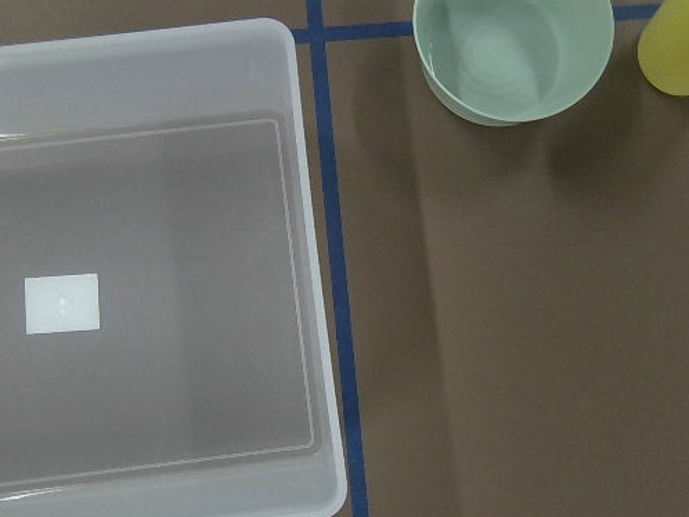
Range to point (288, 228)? 41.2 centimeters.
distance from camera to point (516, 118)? 39.3 centimeters.
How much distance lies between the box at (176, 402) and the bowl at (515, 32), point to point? 32.7 centimeters.
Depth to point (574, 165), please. 42.5 centimeters.
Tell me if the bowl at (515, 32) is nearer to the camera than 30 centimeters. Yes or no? No.
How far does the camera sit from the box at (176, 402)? 39.7 centimeters.
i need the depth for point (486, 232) 41.8 centimeters.
